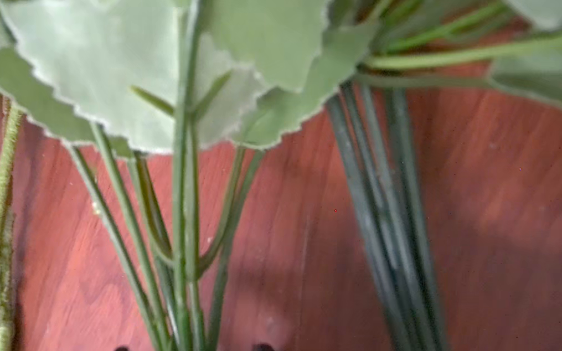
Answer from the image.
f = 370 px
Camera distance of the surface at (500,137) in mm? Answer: The surface at (500,137) sits about 101mm away.
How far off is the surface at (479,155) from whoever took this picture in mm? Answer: It's 101mm away.
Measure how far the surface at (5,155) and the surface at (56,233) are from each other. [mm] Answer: Looks like 40mm.
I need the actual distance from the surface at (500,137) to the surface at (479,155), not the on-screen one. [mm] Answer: Approximately 6mm.
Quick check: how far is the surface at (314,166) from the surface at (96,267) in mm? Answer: It comes to 91mm.
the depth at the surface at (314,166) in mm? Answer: It's roughly 114mm from the lens.
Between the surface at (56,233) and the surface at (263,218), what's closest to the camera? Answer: The surface at (263,218) sits closer.
